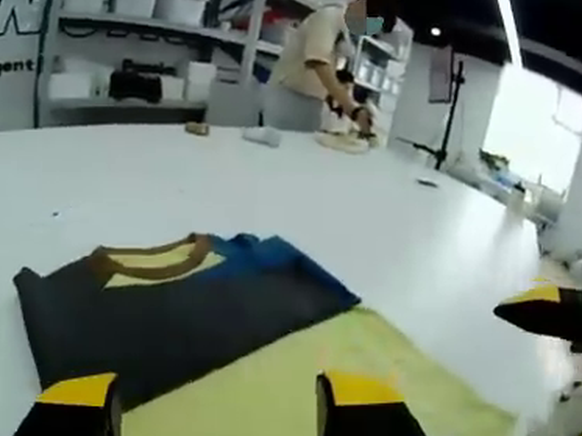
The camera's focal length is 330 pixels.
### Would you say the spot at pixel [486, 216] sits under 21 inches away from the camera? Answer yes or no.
no

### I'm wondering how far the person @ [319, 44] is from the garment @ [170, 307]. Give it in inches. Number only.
58.0

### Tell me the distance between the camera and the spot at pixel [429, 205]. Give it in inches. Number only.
36.8

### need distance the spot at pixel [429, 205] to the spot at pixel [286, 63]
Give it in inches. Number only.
41.3

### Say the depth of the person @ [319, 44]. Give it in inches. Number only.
55.9

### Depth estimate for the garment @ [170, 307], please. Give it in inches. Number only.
11.0

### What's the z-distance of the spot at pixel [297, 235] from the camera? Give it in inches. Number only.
19.9

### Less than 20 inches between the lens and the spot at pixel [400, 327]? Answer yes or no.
yes

